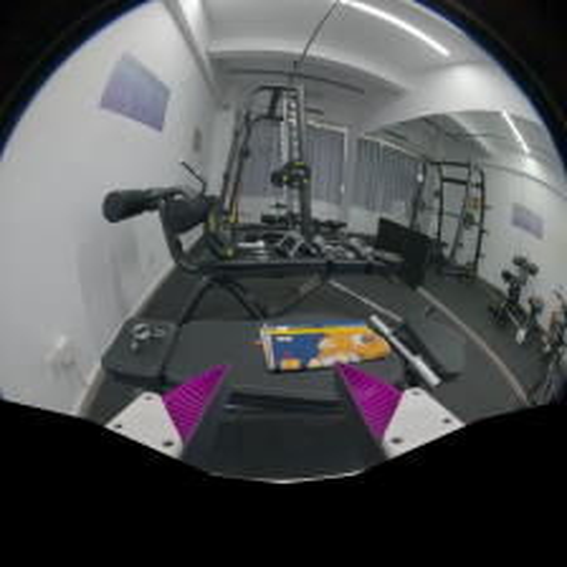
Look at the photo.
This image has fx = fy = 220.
the spot at pixel (368, 213) depth from viewpoint = 502 cm.
far object the spot at pixel (246, 201) vs the spot at pixel (180, 193) = The spot at pixel (246, 201).
the spot at pixel (289, 170) camera distance = 215 cm.
